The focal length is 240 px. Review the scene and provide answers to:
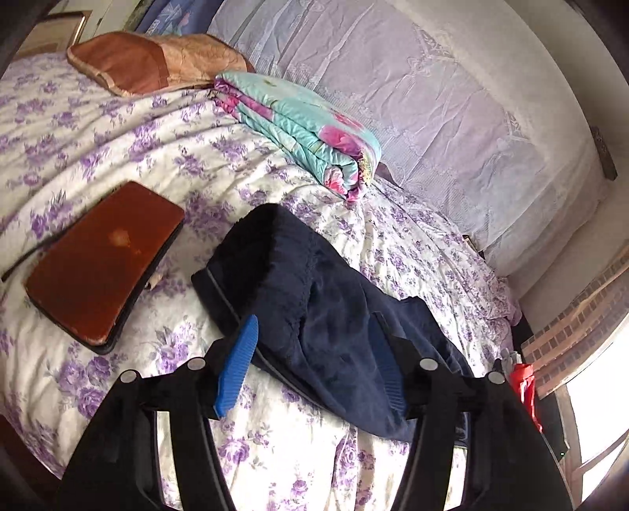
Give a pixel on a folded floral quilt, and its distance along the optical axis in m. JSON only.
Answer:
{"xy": [307, 130], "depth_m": 0.464}

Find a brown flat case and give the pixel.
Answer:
(102, 260)

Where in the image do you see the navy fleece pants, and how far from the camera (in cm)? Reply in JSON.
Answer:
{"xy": [315, 315], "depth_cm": 20.9}

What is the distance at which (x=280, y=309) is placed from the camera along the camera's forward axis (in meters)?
0.169

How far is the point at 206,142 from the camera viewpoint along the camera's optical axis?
0.313 meters

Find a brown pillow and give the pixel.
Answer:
(149, 63)

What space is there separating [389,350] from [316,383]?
0.316 feet

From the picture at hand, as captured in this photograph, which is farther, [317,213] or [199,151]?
[317,213]

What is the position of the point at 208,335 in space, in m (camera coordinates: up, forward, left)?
(-0.057, 0.160, 0.076)

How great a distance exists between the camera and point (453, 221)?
2.709 feet

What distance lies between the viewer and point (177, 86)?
349 millimetres

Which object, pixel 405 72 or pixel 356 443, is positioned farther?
pixel 405 72

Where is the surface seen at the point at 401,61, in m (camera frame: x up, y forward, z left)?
(0.680, 0.587, -0.307)

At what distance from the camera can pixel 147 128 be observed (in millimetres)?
218

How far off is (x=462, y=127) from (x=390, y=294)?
2.403 ft

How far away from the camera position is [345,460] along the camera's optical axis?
0.156m

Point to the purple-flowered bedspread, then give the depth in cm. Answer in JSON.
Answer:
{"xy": [118, 157], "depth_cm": 18.3}

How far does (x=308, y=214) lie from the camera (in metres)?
0.363

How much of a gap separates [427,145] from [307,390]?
88.8 cm

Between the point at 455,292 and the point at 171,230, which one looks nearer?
the point at 171,230

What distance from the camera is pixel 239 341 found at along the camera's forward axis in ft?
0.296

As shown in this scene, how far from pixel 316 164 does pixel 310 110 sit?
137mm
